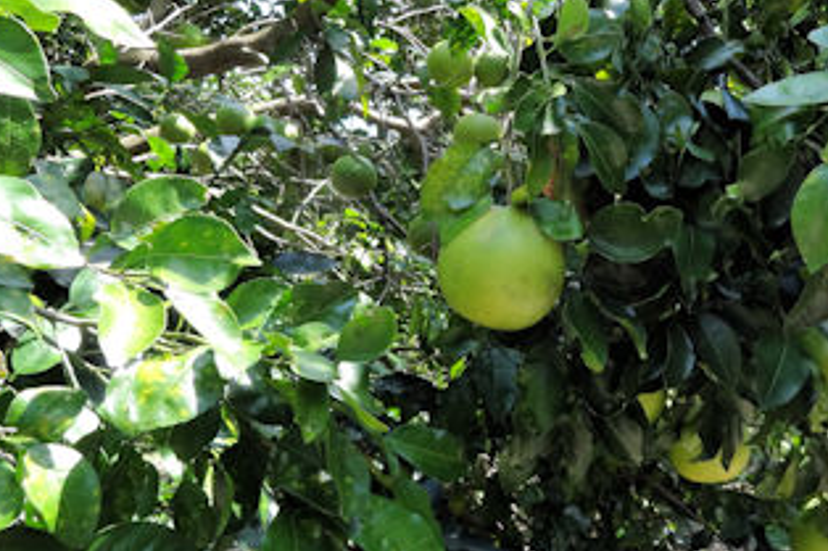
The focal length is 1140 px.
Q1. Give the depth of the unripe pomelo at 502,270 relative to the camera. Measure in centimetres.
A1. Close to 119.7 cm.

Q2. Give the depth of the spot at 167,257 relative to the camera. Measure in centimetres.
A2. Close to 90.5 cm.

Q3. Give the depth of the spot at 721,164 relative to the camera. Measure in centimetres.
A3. Close to 130.0 cm.

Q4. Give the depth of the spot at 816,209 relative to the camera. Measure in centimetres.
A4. Close to 89.5 cm.

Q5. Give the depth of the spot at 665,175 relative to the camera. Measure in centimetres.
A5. Close to 130.2 cm.

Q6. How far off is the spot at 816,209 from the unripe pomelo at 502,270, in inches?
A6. Roughly 15.9 in.

